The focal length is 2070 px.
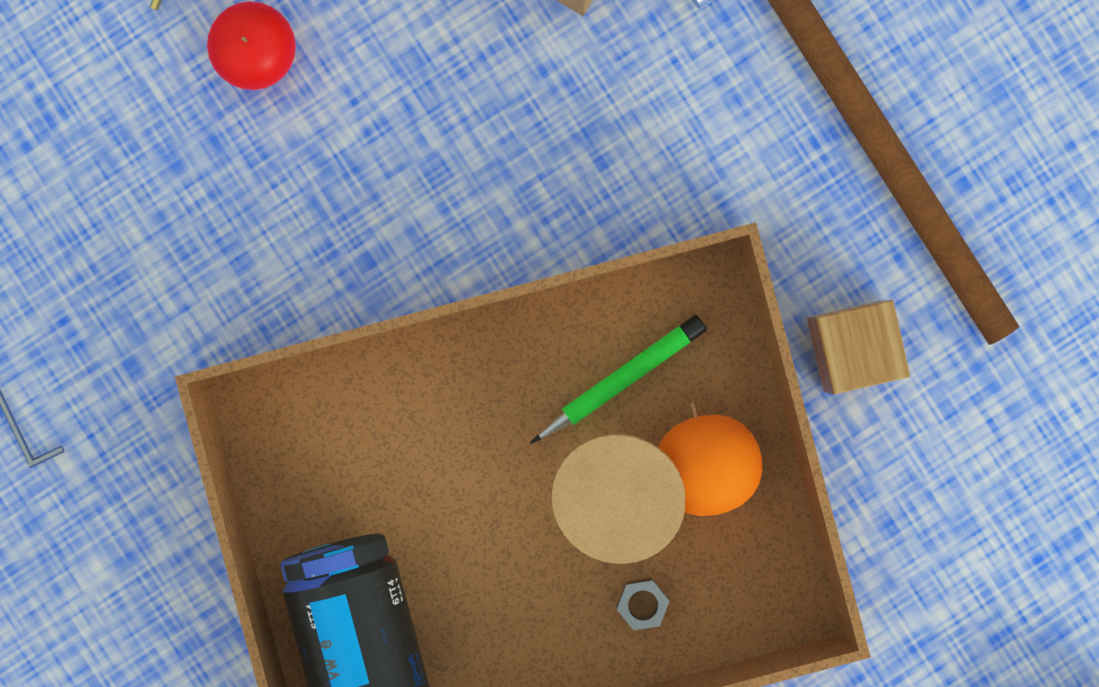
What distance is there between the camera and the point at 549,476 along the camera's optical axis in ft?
4.757

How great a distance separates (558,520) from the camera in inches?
55.02

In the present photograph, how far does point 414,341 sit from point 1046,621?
19.11 inches

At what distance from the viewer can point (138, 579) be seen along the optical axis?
1.454 m

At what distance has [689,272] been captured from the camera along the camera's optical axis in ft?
4.750

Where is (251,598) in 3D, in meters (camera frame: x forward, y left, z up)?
(1.407, 0.202, -0.174)

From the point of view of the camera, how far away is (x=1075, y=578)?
1454 millimetres

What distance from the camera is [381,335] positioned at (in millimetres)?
1448

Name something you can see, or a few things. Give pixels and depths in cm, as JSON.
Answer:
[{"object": "coaster", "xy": [618, 498], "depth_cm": 138.8}, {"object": "nut", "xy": [652, 617], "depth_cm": 143.5}]

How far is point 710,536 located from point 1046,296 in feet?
0.948

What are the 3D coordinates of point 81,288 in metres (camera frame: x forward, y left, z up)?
(1.451, 0.328, 0.038)

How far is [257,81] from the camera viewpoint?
4.616 feet

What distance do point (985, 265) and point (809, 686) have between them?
0.320 metres

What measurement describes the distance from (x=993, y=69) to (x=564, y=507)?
1.408 ft

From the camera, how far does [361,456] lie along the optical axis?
1450mm
